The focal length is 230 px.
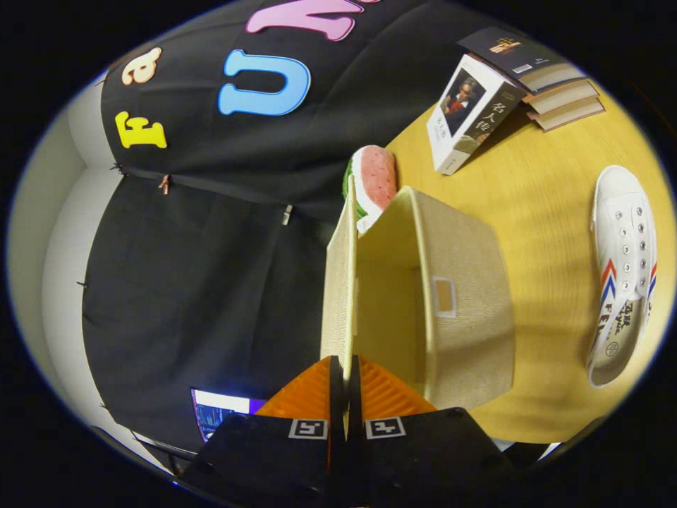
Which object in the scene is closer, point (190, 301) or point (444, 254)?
point (444, 254)

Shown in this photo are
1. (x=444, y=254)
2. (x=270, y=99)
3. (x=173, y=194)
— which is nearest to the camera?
(x=444, y=254)

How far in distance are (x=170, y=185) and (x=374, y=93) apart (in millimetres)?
1110

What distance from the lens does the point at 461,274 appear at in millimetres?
201

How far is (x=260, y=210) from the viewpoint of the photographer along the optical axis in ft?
3.50

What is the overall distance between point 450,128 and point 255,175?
878mm

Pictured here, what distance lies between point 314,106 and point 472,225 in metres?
0.66

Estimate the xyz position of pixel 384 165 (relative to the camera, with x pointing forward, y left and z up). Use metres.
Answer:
(0.545, -0.116, 0.261)

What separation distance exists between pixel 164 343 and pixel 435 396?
1.10 metres

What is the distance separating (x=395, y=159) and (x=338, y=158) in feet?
0.88

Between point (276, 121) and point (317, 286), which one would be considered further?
point (317, 286)

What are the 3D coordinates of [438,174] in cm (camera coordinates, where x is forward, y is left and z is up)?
(44.1, -21.3, 19.9)

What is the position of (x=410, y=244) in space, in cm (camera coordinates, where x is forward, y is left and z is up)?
(32.7, -10.6, 1.7)

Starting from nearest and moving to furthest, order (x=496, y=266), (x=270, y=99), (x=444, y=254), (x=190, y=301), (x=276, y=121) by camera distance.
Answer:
(x=444, y=254) → (x=496, y=266) → (x=270, y=99) → (x=276, y=121) → (x=190, y=301)

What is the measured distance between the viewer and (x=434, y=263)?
187 mm

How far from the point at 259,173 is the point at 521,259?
40.60 inches

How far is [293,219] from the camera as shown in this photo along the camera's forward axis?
109.8 centimetres

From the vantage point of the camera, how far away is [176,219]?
3.045ft

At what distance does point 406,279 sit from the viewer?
15.94 inches

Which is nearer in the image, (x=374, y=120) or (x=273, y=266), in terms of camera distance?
(x=374, y=120)

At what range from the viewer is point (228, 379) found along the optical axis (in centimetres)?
77.4

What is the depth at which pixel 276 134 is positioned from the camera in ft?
2.40

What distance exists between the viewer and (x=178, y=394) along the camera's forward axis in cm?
66.4
